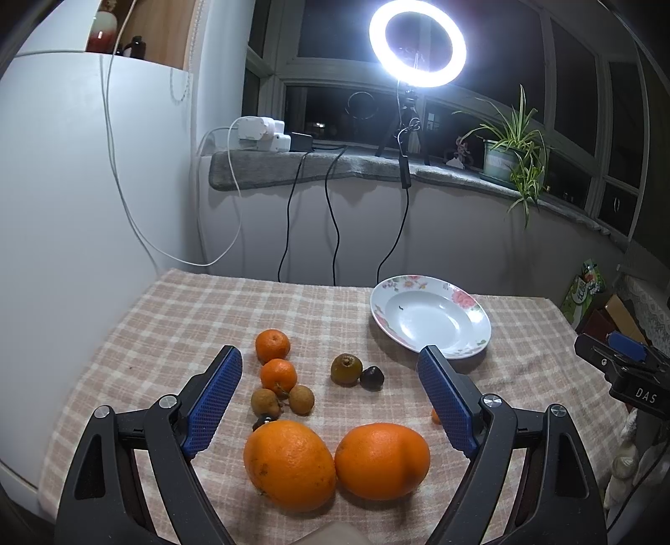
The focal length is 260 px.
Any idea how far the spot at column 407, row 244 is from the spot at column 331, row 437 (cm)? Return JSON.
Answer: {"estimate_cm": 47.0}
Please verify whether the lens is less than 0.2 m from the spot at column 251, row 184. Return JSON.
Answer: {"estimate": false}
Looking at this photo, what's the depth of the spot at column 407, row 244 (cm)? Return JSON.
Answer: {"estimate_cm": 57.6}
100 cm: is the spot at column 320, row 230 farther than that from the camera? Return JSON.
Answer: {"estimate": false}
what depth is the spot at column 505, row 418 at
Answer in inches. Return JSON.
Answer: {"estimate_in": 2.3}
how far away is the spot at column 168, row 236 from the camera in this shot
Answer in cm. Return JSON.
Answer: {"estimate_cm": 43.0}
